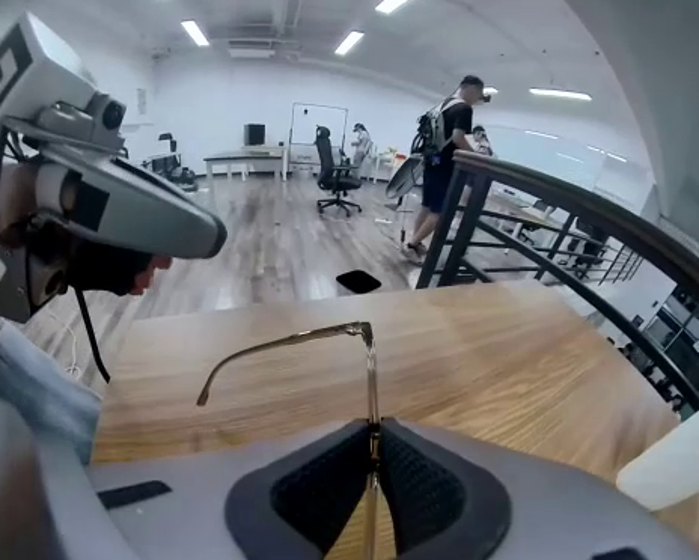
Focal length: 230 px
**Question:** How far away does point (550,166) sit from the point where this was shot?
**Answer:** 308.6 centimeters

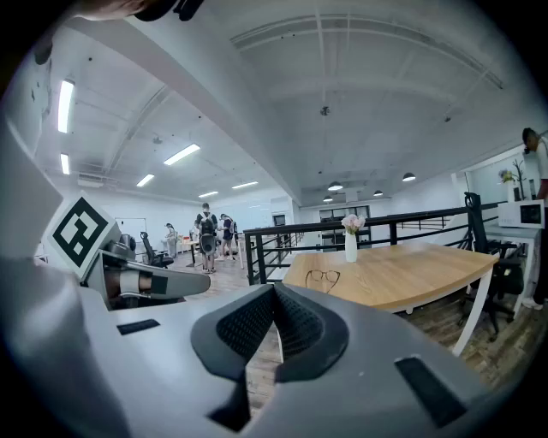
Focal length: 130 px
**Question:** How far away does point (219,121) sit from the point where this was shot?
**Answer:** 111.4 centimeters

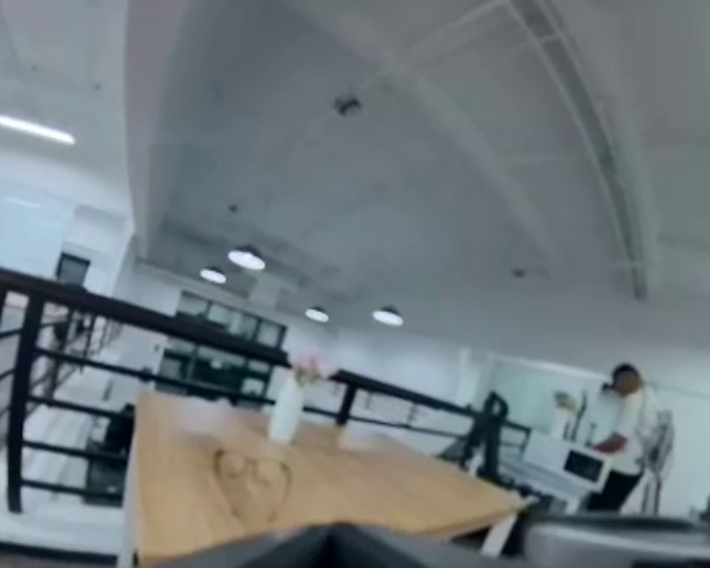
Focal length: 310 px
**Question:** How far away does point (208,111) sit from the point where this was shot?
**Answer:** 311.3 centimeters

